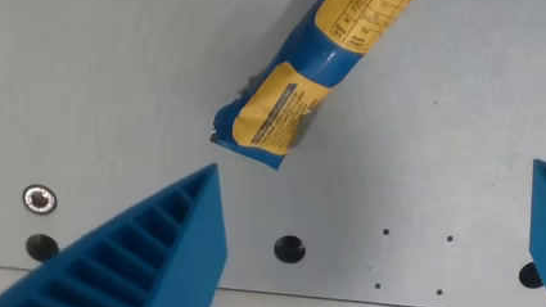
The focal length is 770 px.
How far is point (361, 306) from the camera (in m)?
0.459
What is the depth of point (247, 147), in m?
0.379
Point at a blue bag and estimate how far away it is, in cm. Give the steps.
Pixel: (341, 27)
Edge pixels: (313, 9), (366, 52)
Size in the image = √((366 - 313)² + (52 - 9)²) = 68 px
True size ≈ 3.1 cm
Distance from the camera = focal length · true size / size in the image = 770 · 3.1 / 68 = 35.1 cm
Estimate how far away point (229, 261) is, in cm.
44.4
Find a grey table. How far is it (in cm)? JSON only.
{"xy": [122, 12], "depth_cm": 37.8}
